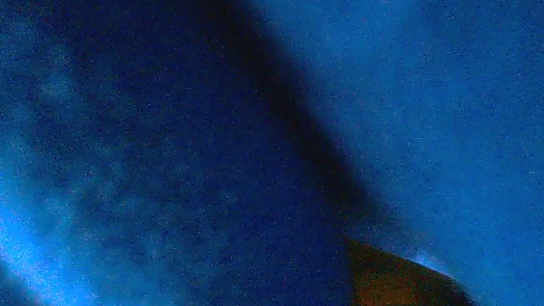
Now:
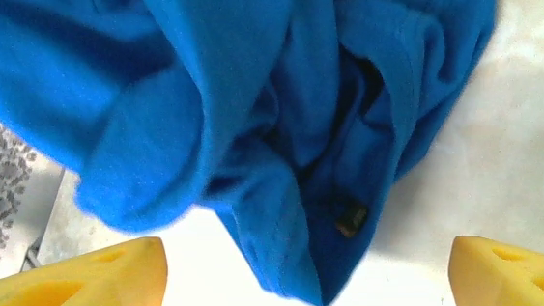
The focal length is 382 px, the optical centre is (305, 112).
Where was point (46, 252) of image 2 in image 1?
out of view
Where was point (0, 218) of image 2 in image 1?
out of view
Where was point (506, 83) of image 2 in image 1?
out of view
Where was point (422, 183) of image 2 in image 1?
out of view
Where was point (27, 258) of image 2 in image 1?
out of view
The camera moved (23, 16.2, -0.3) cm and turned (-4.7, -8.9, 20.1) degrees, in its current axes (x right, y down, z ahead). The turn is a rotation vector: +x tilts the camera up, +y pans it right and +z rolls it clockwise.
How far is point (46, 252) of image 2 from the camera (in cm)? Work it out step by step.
Match in image 1: out of view, so can't triangulate
Depth by eye ≈ 58.9 cm
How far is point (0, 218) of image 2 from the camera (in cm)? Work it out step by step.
Match in image 1: out of view, so can't triangulate
Depth by eye ≈ 64.3 cm
